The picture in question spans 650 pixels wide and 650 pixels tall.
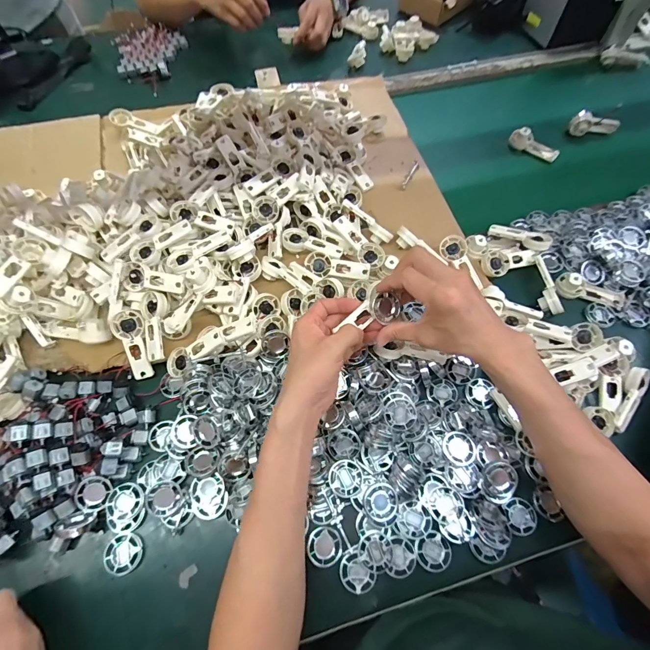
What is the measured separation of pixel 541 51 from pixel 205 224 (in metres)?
0.883

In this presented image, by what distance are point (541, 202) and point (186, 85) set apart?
834 mm

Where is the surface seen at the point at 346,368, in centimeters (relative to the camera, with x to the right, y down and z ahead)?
(2.8, 5.7, 47.7)

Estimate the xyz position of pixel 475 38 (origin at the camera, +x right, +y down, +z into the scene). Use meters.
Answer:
(0.373, -0.708, 0.906)

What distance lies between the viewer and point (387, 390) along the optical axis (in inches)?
18.63

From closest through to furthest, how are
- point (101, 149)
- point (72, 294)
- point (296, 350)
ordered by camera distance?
point (296, 350) < point (72, 294) < point (101, 149)

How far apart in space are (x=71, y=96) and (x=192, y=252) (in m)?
0.607

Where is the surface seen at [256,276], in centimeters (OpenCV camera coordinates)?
(-9.7, -6.9, 52.0)

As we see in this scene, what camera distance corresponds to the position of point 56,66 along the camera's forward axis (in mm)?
818

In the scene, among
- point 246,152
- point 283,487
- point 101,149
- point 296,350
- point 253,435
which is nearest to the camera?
point 283,487

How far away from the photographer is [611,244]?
0.585m

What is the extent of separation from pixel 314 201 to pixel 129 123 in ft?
1.365

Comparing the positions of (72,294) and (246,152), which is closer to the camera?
(72,294)

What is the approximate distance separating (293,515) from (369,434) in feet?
0.435

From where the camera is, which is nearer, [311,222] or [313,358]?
[313,358]

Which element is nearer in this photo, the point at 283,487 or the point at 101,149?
the point at 283,487

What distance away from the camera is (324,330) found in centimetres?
43.3

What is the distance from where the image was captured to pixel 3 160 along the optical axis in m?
0.671

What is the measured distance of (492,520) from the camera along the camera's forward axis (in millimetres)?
419

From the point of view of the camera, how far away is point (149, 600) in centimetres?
40.6

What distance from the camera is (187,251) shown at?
516 millimetres

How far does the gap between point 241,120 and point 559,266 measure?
0.551m

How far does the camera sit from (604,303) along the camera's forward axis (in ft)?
1.824
